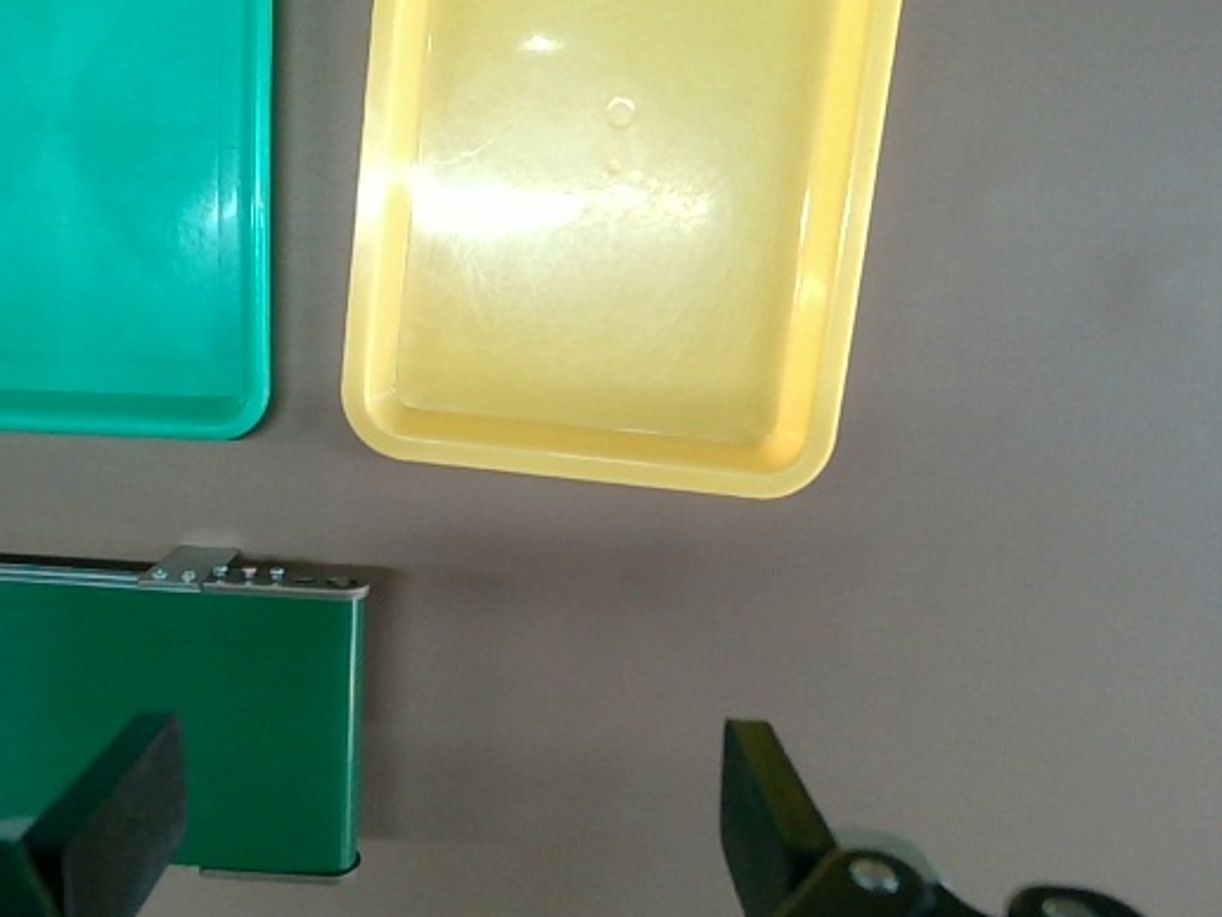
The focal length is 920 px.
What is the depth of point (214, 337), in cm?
51.2
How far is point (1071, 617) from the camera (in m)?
0.530
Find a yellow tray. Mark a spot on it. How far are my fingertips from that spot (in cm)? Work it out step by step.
Where the fingertips would meet: at (462, 740), depth ≈ 16.4 cm
Yellow tray: at (624, 155), depth ≈ 49.5 cm
Ahead = object depth - fingertip depth = 49.5 - 16.4 = 33.1 cm
Right of the fingertips ≈ 6.6 cm
Down from the fingertips ≈ -19.6 cm
Straight-line distance = sqrt(ahead^2 + right^2 + down^2) = sqrt(33.1^2 + 6.6^2 + (-19.6)^2) = 39.0 cm
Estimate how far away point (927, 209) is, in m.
0.499
